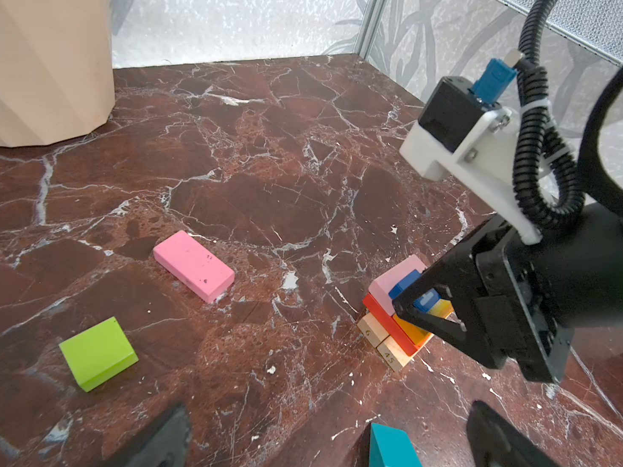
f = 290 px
Query: Which direction, right or left as seen by the camera, moves the tower seen at column 391, row 323 horizontally farther from the pink block seen at column 193, row 271?
Result: right
Query: Which direction, left or right in the image, do you nudge the green cube seen at column 98, row 353 to move it farther from the tower seen at column 391, row 323?
Result: left
Query: One statement says the green cube seen at column 98, row 353 is right of the image centre; another says it is left. Which should be rejected, the first or the second?
Result: the first
